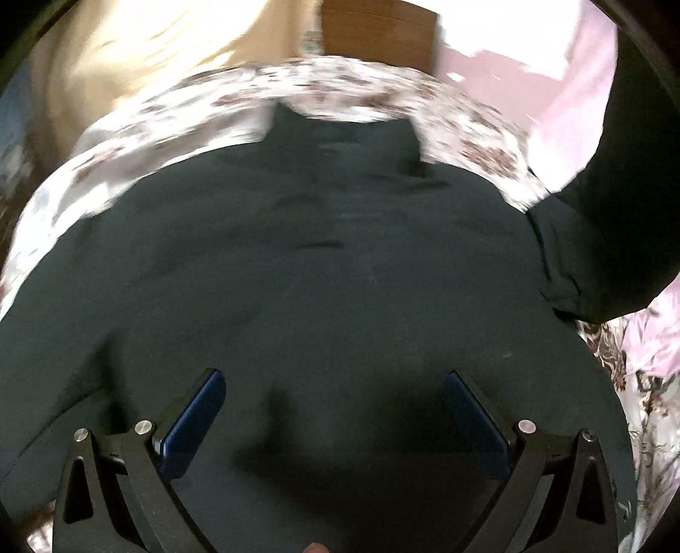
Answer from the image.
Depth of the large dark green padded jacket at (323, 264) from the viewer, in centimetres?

20 cm

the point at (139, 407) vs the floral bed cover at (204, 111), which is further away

The floral bed cover at (204, 111)

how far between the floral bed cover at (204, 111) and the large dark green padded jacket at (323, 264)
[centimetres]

42 cm

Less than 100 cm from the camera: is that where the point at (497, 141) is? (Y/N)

Y

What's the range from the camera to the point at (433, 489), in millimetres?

122 mm

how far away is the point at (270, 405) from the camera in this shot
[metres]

0.14 m

